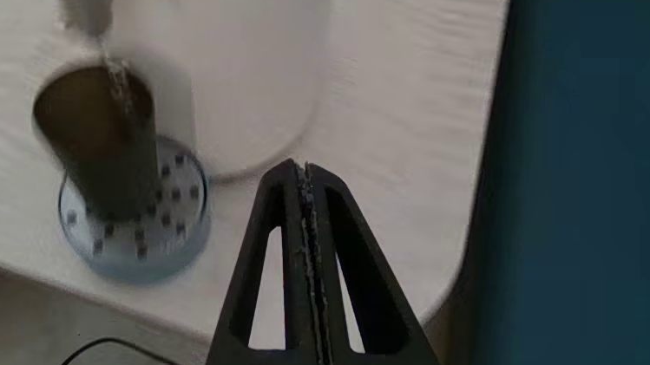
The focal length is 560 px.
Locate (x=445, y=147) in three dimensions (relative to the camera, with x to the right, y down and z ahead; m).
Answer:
(0.113, -0.033, 0.558)

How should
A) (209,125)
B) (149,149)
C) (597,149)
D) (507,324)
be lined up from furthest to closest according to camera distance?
(597,149) → (507,324) → (209,125) → (149,149)

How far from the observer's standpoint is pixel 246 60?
1.264 ft

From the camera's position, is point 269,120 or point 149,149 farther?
point 269,120

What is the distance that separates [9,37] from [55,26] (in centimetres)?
5.1

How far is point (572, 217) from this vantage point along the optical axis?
899 mm

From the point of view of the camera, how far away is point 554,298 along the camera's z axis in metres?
0.825

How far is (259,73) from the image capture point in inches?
15.90

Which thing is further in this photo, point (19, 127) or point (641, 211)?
point (641, 211)

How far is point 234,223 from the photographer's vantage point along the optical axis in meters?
0.485

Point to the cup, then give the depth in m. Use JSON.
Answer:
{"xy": [106, 139], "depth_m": 0.363}

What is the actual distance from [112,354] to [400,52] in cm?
87.7

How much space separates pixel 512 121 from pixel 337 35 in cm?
49.2

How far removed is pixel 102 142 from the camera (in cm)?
36.3

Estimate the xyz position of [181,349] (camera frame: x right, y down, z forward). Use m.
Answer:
(-0.308, 0.357, 1.137)

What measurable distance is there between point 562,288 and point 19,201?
72.6 centimetres

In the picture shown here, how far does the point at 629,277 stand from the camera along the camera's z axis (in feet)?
2.810

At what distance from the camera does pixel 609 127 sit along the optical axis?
1001mm
